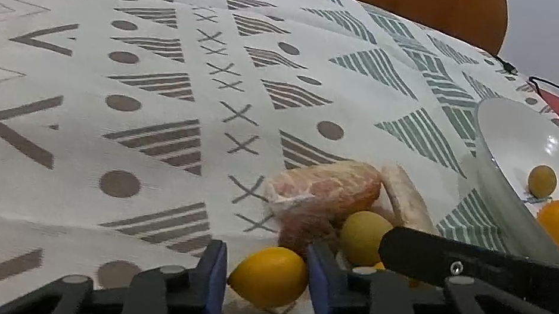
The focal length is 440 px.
Operator: how wide would u say the yellow lemon-like fruit near (269, 279) is
Robot: The yellow lemon-like fruit near (269, 279) measures 2.2 cm across.
Operator: What's the distance to the small yellow-green fruit near (362, 233) from the camera position?
Robot: The small yellow-green fruit near (362, 233) is at a depth of 19.3 cm.
Operator: The white plate — depth?
Robot: The distance between the lens and the white plate is 33.6 cm.
